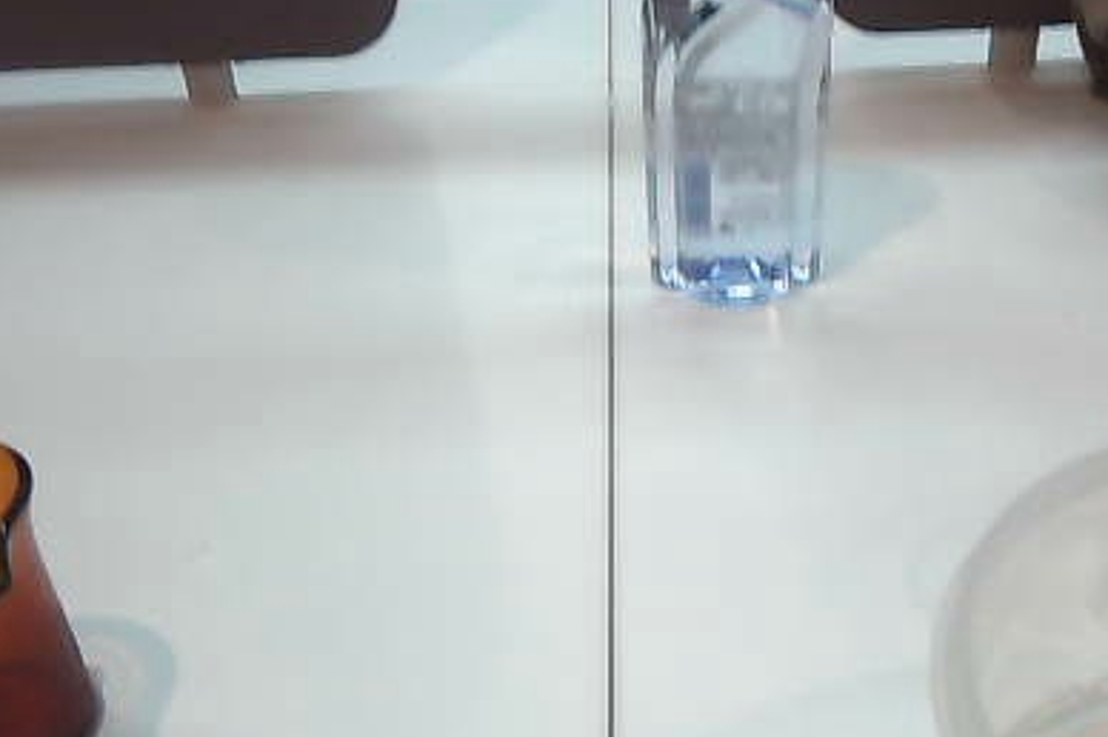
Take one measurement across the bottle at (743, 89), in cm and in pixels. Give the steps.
Real size: about 5.8 cm
Edges: (646, 89), (826, 89)
Apparent size = 826 - 646 = 180 px
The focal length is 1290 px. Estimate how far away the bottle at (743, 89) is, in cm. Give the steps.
Distance = focal length * real size / apparent size = 1290 * 5.8 / 180 = 41.6 cm
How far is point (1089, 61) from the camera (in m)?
0.61
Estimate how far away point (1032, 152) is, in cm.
55.8
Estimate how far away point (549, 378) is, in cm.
41.6
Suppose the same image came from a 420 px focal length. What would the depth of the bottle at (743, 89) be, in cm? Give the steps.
Distance = focal length * real size / apparent size = 420 * 5.8 / 180 = 13.5 cm
